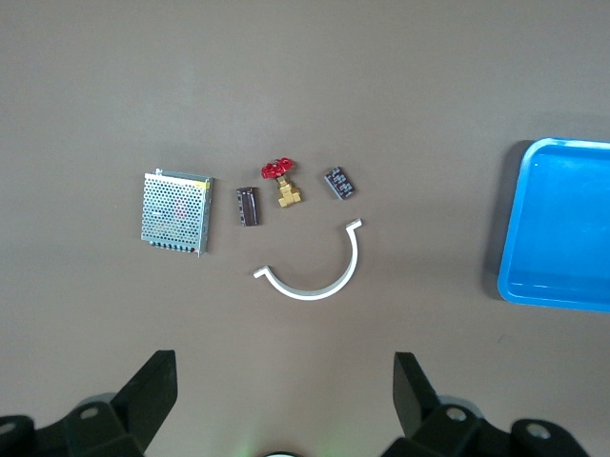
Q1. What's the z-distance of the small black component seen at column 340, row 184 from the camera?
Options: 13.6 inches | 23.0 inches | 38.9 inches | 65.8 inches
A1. 23.0 inches

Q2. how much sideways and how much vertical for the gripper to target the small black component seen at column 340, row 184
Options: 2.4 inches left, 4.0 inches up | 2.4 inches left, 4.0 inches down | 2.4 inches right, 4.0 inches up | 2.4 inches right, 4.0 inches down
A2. 2.4 inches right, 4.0 inches up

